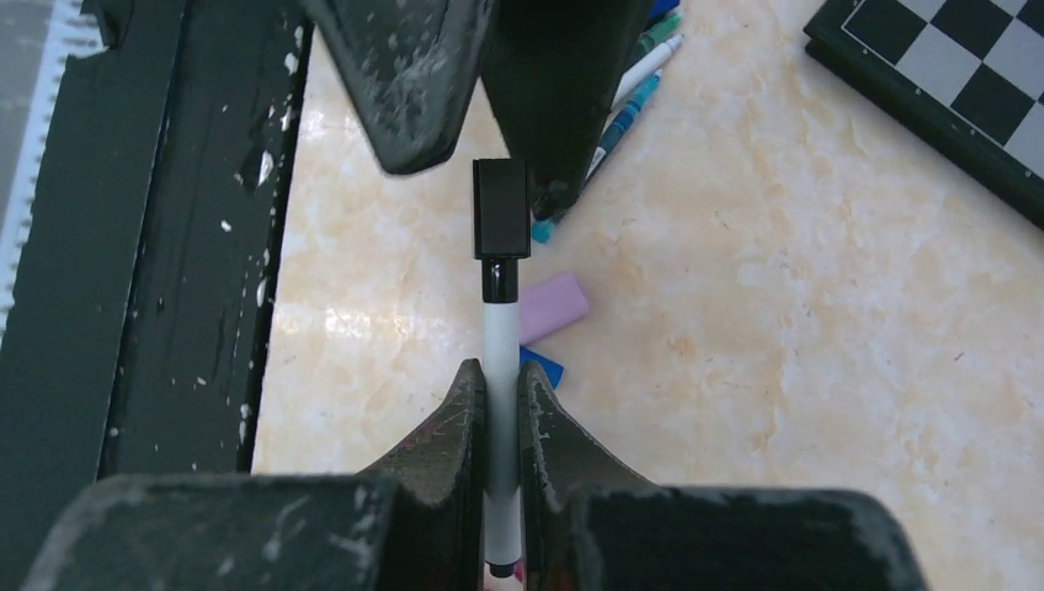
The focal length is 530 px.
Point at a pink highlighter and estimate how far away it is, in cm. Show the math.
Pixel: (553, 302)
Opposite edges: (536, 286), (557, 329)
Apparent span = sqrt((557 - 536)^2 + (329 - 286)^2) = 48 px
Physical span ≈ 2.3 cm
Depth = focal length * physical span / apparent span = 530 * 2.3 / 48 = 25.4 cm
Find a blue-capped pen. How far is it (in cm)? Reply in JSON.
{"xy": [624, 117], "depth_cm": 28.4}
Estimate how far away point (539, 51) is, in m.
0.139
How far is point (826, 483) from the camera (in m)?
0.268
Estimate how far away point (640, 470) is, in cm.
26.3
